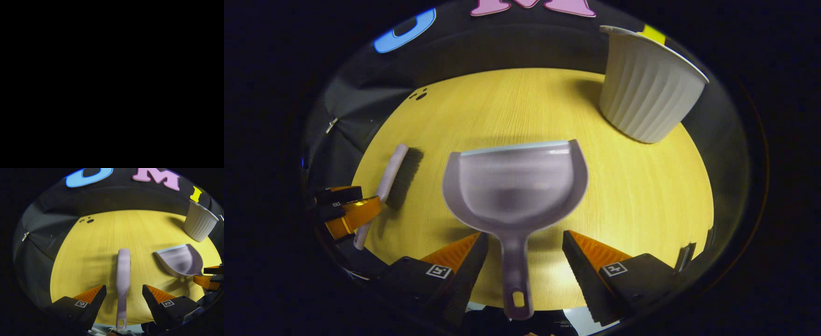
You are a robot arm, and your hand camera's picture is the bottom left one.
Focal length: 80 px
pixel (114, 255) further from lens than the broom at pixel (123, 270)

yes

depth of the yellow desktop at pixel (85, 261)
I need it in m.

0.283 m

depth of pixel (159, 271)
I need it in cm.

20.2 cm

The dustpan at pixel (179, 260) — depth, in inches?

7.7 in

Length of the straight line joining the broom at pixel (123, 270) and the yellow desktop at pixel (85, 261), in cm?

17.6 cm

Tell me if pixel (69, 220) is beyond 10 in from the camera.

yes

